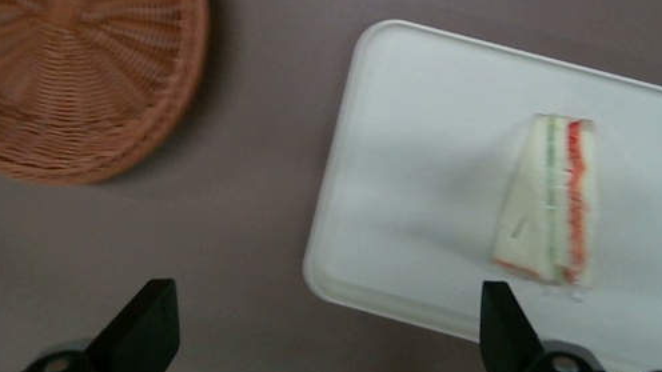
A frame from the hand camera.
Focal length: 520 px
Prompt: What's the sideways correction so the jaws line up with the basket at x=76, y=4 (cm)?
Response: left 24.8

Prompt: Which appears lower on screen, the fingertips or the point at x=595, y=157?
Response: the fingertips

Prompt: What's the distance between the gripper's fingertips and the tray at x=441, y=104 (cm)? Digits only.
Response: 30.6

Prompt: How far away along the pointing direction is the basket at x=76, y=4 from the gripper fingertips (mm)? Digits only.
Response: 316

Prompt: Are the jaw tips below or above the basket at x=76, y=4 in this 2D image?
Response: below

